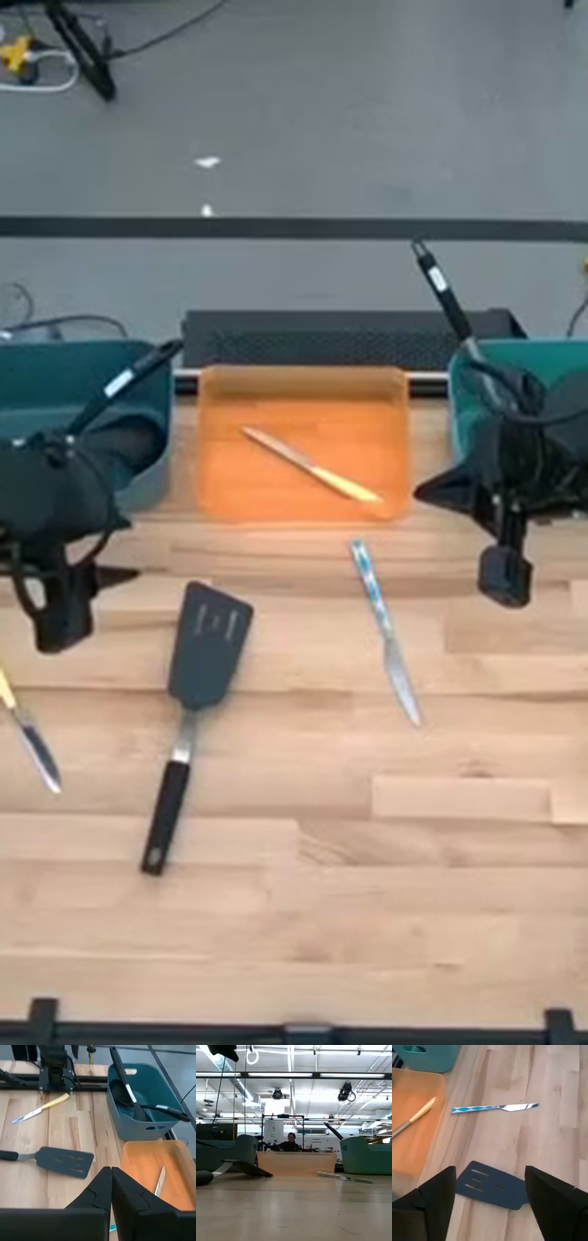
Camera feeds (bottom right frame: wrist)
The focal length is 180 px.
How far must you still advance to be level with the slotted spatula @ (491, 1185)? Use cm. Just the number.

22.2

